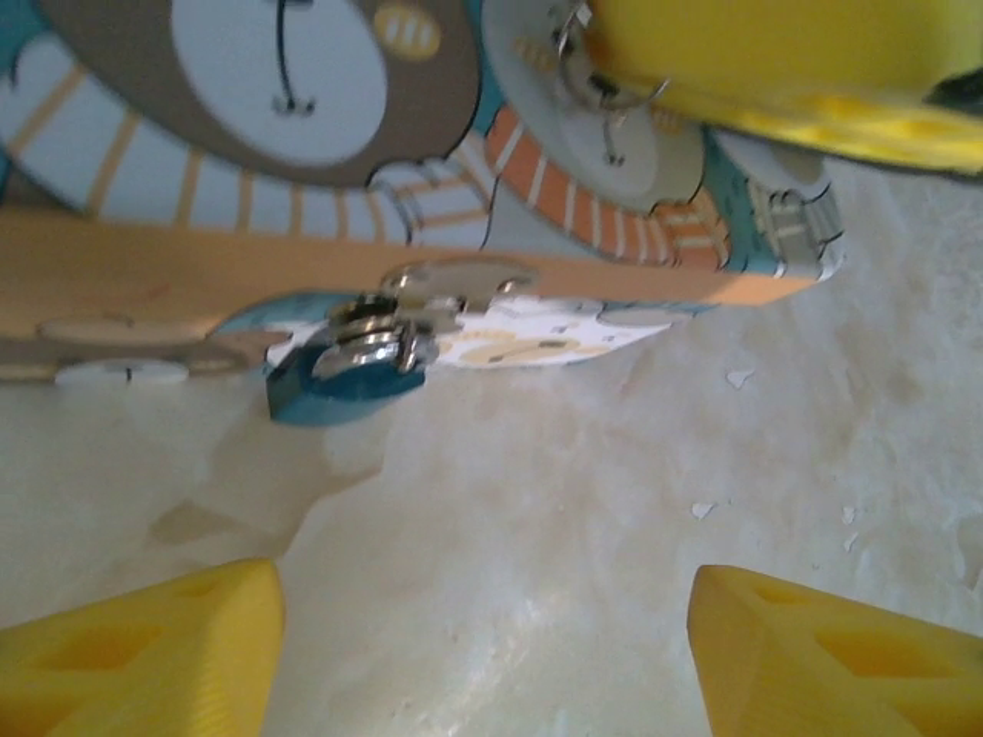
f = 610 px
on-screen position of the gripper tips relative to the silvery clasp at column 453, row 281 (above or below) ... below
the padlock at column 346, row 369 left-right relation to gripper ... left
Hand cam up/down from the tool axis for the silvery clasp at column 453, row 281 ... up
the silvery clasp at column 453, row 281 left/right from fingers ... left 0.2 inches
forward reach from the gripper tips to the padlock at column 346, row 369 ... 0.9 inches
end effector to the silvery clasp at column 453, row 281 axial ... 0.4 inches
